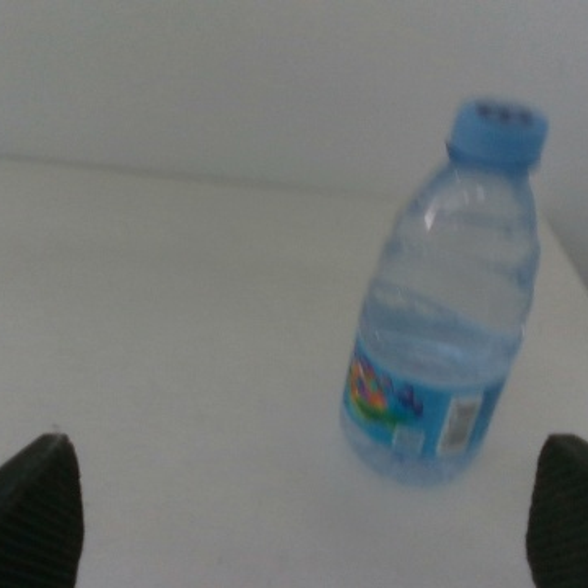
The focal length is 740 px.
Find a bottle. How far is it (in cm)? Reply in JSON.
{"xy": [446, 307], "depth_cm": 27.5}
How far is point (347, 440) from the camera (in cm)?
32.8
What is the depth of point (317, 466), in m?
0.329
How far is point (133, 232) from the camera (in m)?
0.495
